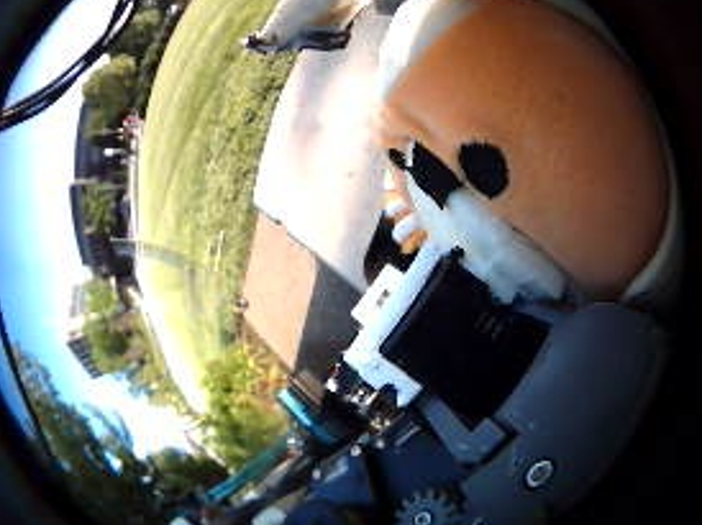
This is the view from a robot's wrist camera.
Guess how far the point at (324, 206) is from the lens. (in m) 0.417 meters.
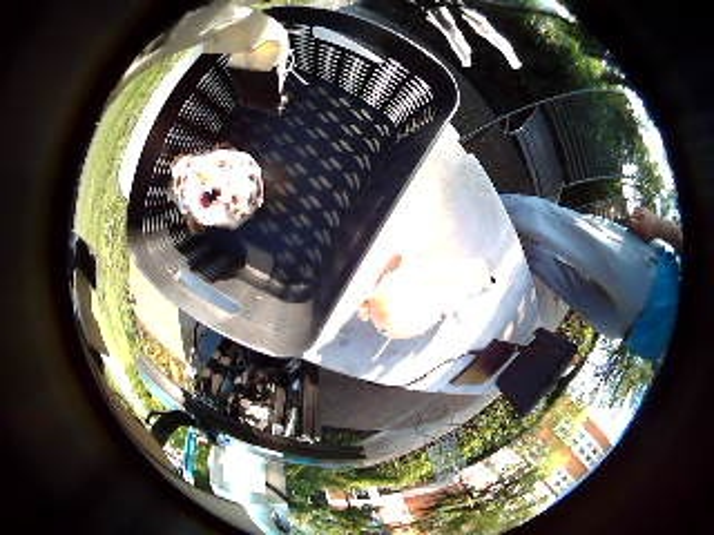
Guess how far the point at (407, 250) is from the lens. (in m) 0.306 meters.
